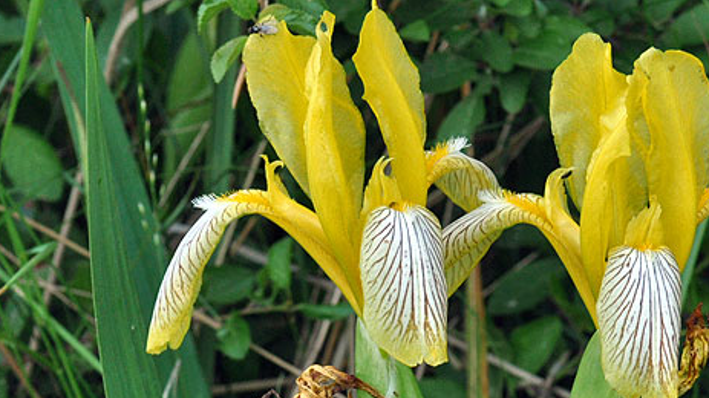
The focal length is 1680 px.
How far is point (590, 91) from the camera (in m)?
0.32
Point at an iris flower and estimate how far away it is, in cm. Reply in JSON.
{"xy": [625, 205], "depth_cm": 31.9}
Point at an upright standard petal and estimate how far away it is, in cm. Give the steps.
Position in the image: (334, 153)
Edges: (325, 13), (349, 282)
Apparent span = sqrt((349 - 325)^2 + (282 - 13)^2) = 270 px
Physical span ≈ 5.0 cm
Depth = focal length * physical span / apparent span = 1680 * 5.0 / 270 = 31.1 cm
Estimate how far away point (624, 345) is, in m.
0.29
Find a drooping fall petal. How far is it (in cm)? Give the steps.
Position in the image: (195, 265)
Edges: (147, 351), (242, 190)
Apparent span = sqrt((242 - 147)^2 + (351 - 190)^2) = 187 px
Physical span ≈ 3.5 cm
Depth = focal length * physical span / apparent span = 1680 * 3.5 / 187 = 31.4 cm
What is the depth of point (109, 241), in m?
0.32
